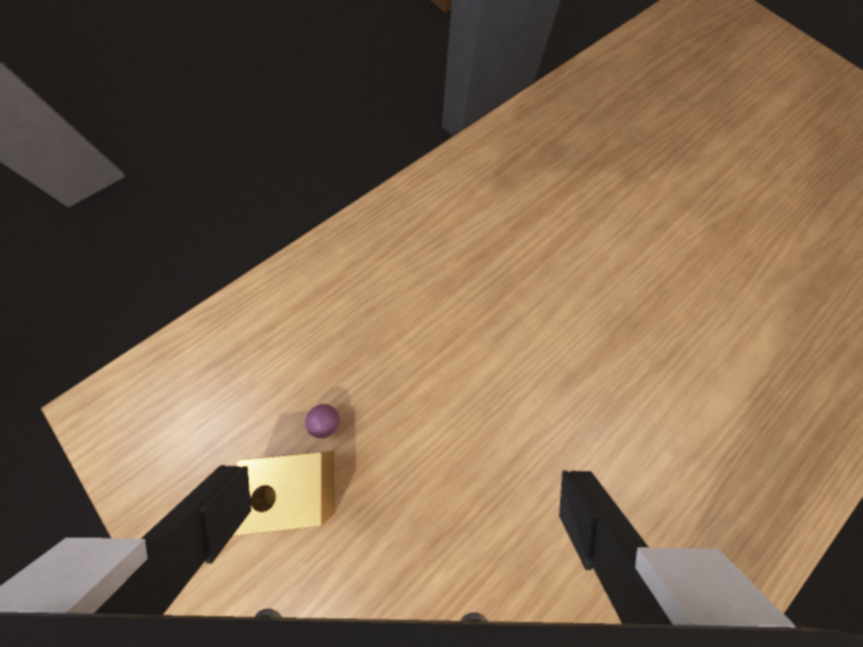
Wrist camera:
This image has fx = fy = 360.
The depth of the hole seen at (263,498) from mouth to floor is 34 millimetres.
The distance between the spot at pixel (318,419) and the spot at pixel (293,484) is 70 millimetres.
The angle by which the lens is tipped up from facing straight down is 18 degrees.
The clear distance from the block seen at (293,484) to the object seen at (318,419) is 15 millimetres.
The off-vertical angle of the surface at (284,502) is 90 degrees.
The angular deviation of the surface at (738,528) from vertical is 90 degrees.
